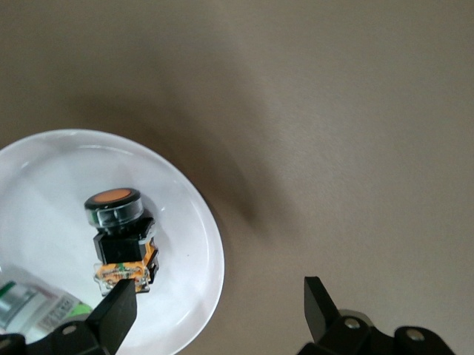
What is the depth gap between the gripper fingertips and the plate at 189,243, along the approach direction only? In millimeters, please. Just the number. 49
Gripper-to-plate at 189,243 alignment offset, please. In millimeters, please. 25 to the left, 6 up
